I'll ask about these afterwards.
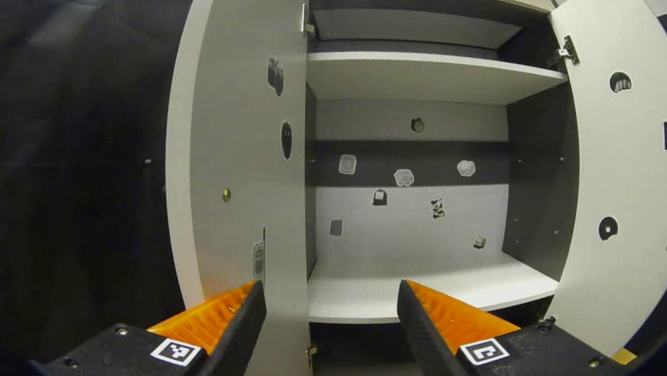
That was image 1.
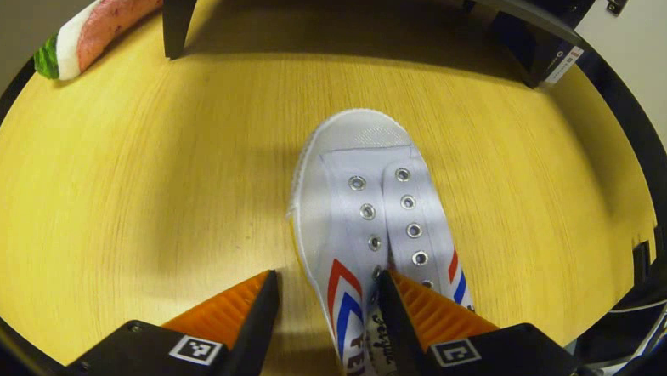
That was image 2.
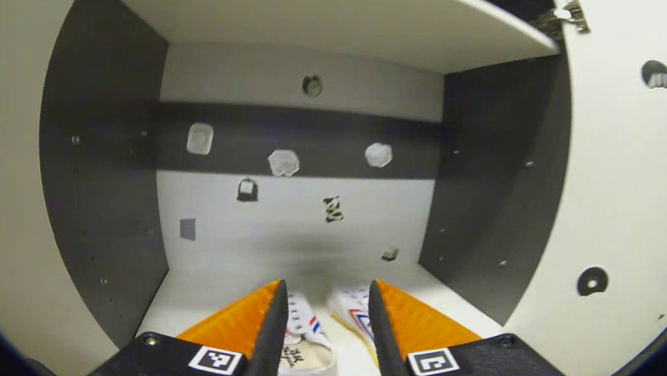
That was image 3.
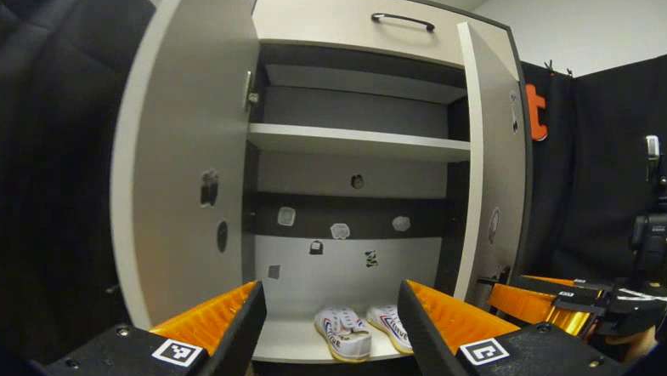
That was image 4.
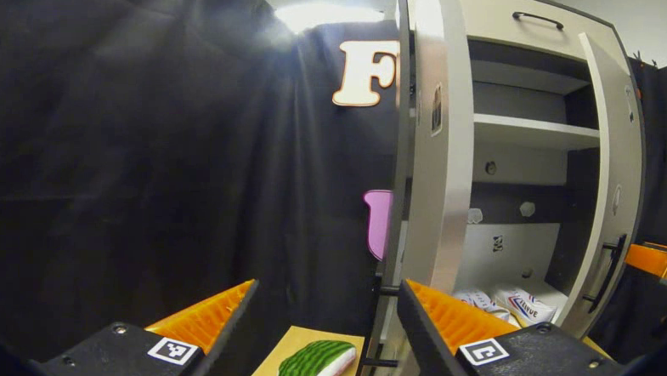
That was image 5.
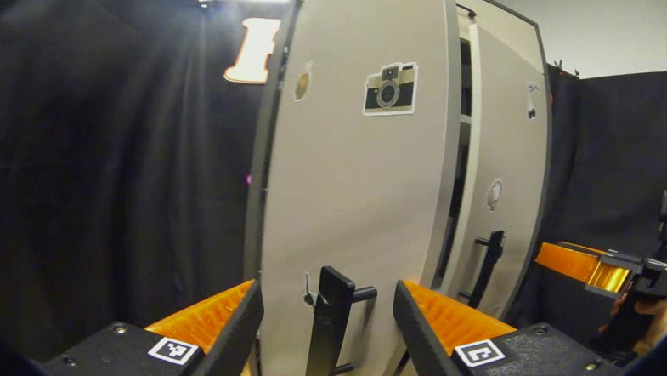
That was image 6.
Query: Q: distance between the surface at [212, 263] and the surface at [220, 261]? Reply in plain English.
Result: That's roughly 3.1 cm.
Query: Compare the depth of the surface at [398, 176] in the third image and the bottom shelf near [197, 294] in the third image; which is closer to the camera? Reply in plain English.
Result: The bottom shelf near [197, 294] in the third image, I think.
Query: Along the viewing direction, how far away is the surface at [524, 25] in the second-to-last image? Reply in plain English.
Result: That's 30.7 cm.
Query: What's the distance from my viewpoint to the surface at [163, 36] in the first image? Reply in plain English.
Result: Depth: 59.9 cm.
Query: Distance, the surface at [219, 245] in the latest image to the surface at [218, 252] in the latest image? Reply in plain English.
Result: Around 3.0 cm, point to point.
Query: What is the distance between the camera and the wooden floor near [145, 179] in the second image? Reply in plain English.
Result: That's 16.6 cm.
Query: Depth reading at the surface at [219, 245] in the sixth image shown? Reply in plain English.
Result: About 88.4 cm.
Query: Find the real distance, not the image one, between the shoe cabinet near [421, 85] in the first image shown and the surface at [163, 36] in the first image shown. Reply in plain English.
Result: About 78.4 cm, straight-line.
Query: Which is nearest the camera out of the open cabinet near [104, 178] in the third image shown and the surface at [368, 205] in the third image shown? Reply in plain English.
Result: The open cabinet near [104, 178] in the third image shown.
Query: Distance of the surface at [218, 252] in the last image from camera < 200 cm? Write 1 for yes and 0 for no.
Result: 1
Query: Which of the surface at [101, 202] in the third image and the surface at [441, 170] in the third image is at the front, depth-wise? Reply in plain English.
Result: I'd say the surface at [101, 202] in the third image.
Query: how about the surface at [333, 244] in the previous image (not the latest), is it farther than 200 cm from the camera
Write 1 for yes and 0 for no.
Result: 0
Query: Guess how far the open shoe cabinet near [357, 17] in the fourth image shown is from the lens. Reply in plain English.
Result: Roughly 36.8 cm from the viewpoint.
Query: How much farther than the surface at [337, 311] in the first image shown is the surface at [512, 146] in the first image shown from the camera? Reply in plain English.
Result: 12.3 cm farther.
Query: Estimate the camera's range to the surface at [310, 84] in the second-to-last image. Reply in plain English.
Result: The surface at [310, 84] in the second-to-last image sits about 96.7 cm away.
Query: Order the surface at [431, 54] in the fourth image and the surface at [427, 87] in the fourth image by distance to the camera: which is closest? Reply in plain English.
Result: The surface at [431, 54] in the fourth image is nearer.
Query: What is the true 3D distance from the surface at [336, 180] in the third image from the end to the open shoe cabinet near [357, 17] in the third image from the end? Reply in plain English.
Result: They're about 40.7 cm apart.
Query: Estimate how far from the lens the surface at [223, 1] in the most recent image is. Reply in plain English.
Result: The depth is 77.5 cm.
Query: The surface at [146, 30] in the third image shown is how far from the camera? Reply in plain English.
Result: 21.9 cm, roughly.
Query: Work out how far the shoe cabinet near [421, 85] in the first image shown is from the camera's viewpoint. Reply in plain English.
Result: 43.8 cm, roughly.
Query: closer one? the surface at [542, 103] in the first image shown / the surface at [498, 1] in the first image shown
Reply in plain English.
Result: The surface at [498, 1] in the first image shown sits closer.
